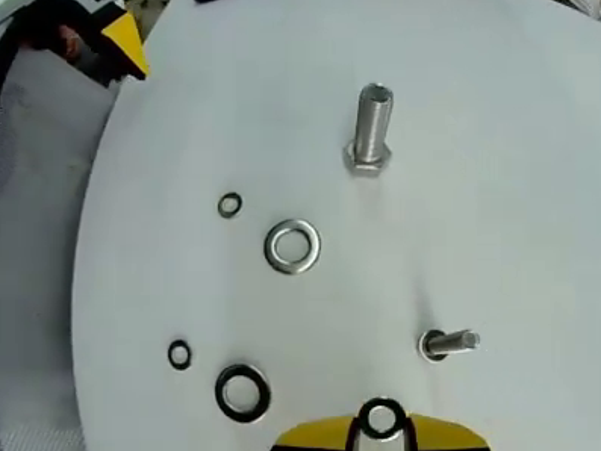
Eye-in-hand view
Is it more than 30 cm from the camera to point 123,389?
Nope.

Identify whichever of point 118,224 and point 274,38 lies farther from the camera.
Point 274,38 is further away.

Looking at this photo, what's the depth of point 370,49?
Roughly 27.7 cm.

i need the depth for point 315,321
17.9 cm or so.

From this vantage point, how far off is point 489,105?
Somewhere near 23.8 cm.

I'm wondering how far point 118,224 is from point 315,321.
approx 17.0 cm

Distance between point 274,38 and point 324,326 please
That's roughly 28.5 cm.

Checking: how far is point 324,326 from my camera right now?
It's roughly 17.8 cm from the lens.

